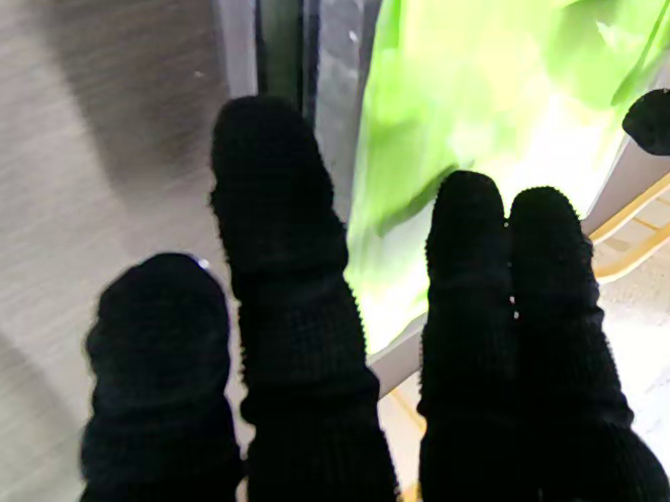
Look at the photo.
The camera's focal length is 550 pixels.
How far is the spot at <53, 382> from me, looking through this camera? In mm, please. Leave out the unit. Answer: 180
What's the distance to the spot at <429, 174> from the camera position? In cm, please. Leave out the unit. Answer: 12.8
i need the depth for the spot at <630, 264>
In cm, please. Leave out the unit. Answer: 39.4
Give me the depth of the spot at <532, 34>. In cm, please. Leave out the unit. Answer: 11.5
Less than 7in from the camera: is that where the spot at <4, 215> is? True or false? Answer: True.
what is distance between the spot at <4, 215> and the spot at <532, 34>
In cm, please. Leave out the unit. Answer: 12.2
